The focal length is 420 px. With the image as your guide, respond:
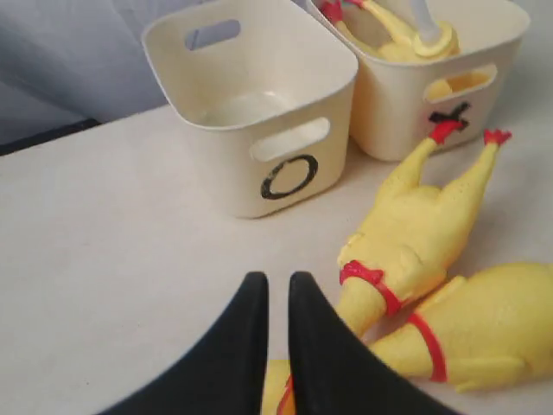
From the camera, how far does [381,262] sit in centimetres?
33.1

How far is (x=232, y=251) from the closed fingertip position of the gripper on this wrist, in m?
0.325

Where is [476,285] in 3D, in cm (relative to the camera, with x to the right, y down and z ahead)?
(15.0, 7.3, 32.0)

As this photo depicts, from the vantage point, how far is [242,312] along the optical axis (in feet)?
0.301

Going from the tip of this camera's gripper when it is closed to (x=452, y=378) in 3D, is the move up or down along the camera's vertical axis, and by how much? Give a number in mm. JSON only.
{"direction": "down", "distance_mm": 101}

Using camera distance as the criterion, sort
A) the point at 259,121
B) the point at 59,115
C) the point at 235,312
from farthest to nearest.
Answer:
the point at 59,115
the point at 259,121
the point at 235,312

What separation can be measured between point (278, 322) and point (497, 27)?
0.378 meters

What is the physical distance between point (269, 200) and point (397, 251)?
5.93 inches

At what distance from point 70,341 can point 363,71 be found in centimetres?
37.3

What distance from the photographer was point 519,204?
43.5cm

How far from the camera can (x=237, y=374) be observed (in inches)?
2.74

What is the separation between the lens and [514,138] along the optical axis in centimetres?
49.6

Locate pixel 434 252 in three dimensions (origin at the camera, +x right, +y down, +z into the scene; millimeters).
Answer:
(124, 51, 334)

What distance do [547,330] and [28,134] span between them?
934mm

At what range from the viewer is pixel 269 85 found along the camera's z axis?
1.983 ft

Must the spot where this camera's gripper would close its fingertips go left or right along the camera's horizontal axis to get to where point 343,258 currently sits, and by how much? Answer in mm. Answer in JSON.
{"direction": "right", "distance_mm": 55}

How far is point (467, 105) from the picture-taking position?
444 mm

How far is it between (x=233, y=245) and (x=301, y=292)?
34.8 centimetres

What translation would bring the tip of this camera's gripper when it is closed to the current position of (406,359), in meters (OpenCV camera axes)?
(0.091, 0.089, 0.183)

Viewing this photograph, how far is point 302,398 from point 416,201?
12.00 inches

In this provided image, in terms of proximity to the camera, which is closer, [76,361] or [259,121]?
[259,121]

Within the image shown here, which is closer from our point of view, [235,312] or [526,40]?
[235,312]

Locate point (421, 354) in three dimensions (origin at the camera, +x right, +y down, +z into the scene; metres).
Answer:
(0.102, 0.116, 0.300)

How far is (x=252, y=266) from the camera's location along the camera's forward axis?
1.390ft

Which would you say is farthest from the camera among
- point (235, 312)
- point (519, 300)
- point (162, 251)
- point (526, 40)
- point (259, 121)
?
point (526, 40)

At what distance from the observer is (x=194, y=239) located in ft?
1.497

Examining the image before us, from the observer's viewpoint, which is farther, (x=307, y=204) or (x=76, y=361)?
(x=307, y=204)
